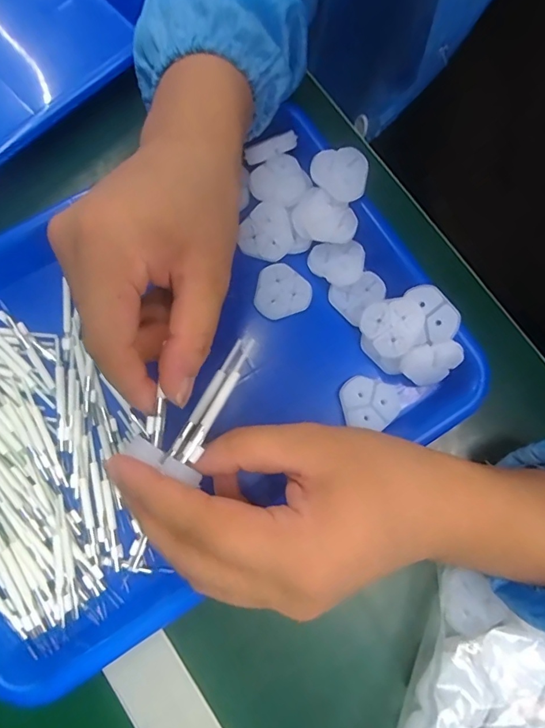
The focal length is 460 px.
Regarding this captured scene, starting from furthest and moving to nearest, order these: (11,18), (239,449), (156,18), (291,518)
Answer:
(11,18) → (156,18) → (239,449) → (291,518)

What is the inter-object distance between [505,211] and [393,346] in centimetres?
17.8

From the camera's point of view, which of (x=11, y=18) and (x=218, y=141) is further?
(x=11, y=18)

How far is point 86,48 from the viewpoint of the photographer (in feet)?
1.161

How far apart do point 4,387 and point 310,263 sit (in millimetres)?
208

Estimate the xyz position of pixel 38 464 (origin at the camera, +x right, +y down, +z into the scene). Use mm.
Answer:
(-137, 59, 265)

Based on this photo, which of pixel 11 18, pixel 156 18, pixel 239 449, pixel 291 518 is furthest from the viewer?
pixel 11 18

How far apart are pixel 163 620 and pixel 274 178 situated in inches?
10.93

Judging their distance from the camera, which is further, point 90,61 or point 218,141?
point 90,61

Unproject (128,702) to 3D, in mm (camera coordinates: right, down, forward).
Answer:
(-85, 199, 267)

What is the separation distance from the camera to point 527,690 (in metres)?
0.247

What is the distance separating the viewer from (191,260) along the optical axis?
0.681 ft

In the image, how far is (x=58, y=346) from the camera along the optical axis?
289mm

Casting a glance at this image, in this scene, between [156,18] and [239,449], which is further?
[156,18]

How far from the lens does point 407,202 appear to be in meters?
0.359

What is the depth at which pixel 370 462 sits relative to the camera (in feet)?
0.673

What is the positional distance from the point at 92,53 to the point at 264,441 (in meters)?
0.341

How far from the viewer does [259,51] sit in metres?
0.254

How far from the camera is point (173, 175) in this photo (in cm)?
20.3

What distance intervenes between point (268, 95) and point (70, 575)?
0.301m

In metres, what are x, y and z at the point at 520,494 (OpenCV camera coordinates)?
(0.118, 0.062, 0.221)

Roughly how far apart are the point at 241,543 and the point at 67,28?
0.405m

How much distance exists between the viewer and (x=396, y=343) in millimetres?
285
